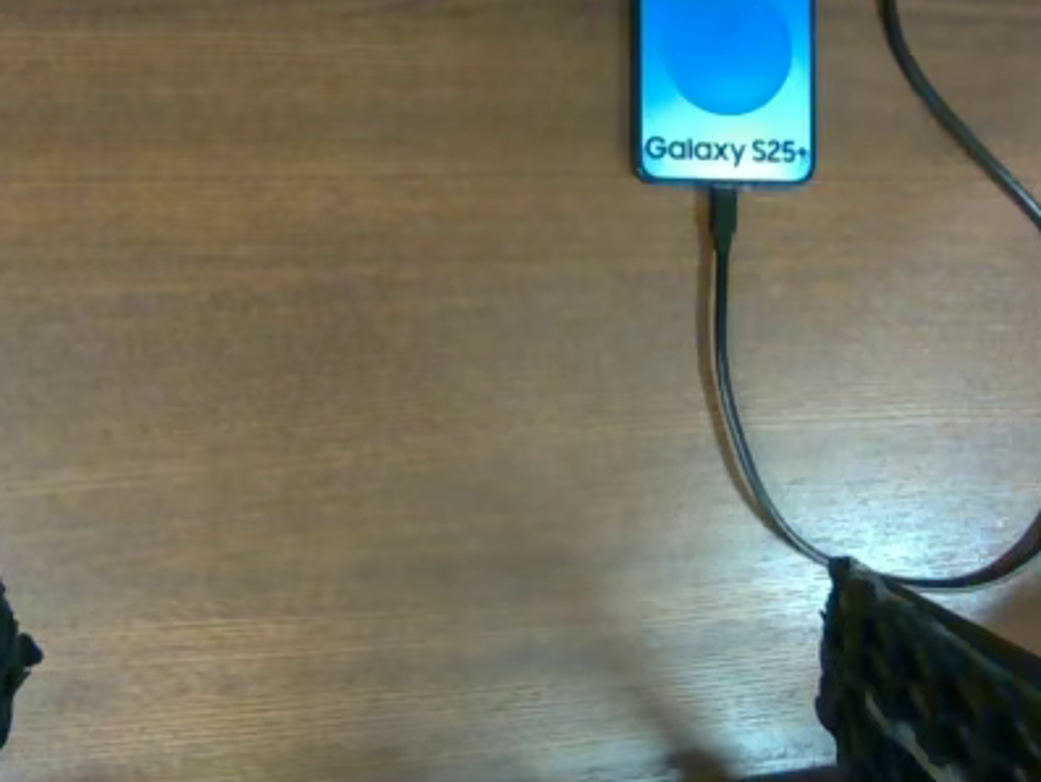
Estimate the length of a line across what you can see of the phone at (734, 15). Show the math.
Real size ≈ 7.4 cm
Edge pixels: (635, 15), (814, 15)
Apparent size = 814 - 635 = 179 px
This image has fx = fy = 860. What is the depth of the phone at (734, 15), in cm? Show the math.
Depth = focal length · real size / apparent size = 860 · 7.4 / 179 = 35.6 cm
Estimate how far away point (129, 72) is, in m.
0.307
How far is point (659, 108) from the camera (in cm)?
33.0
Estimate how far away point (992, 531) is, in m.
0.362
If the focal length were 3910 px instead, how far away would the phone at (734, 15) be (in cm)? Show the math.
Depth = focal length · real size / apparent size = 3910 · 7.4 / 179 = 161.6 cm
